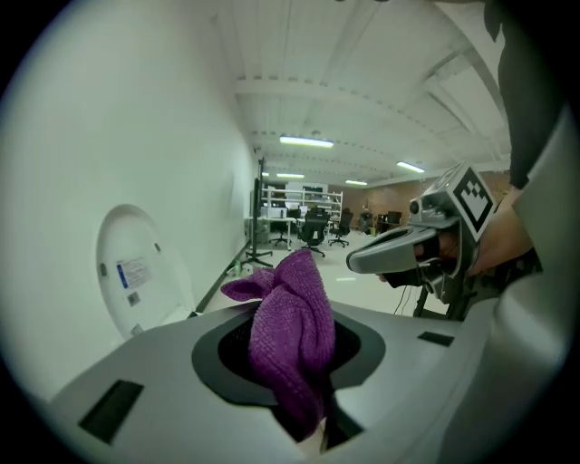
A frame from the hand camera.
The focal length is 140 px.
The surface at x=207, y=151: more than 23 inches from the lens or not? Write 1 for yes and 0 for no.

1

I'd like to know the distance between the surface at x=166, y=200 and the surface at x=190, y=145. Give it in inches. Round it. Spell it out.

twenty inches

How far do you reckon the surface at x=226, y=236 is from the surface at x=217, y=304, in inches? Round it. Spell it out.

thirty-eight inches

How much further away from here is the surface at x=272, y=259 than the surface at x=217, y=304, in inches? Round it. Spell it out.

fifty-nine inches

Tell me which of the surface at x=226, y=236 and the surface at x=363, y=247 sits nearer to the lens.

the surface at x=363, y=247

camera to the surface at x=190, y=145 distance pls
Give it in inches. Round it. Spell it out.

thirty-three inches

